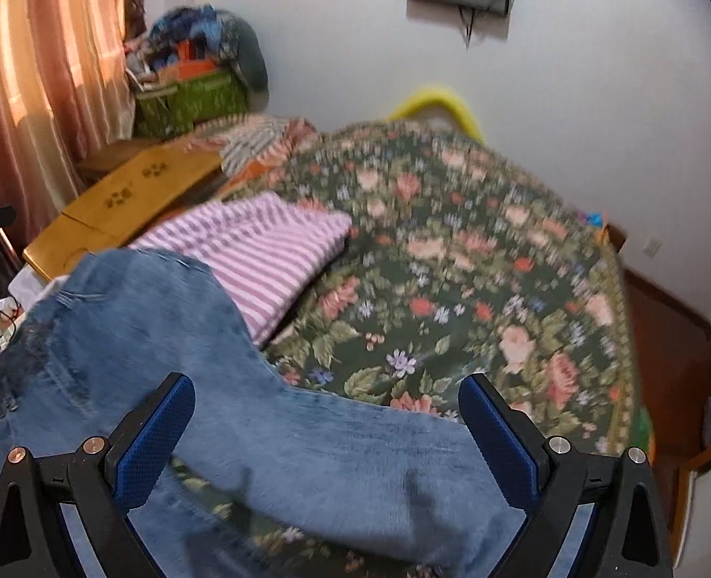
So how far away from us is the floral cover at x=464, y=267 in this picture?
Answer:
14.7 inches
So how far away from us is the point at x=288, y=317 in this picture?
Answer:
13.2 inches
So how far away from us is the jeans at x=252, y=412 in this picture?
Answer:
8.9 inches
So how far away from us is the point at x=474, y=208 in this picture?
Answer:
19.7 inches
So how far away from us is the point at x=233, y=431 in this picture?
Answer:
8.0 inches
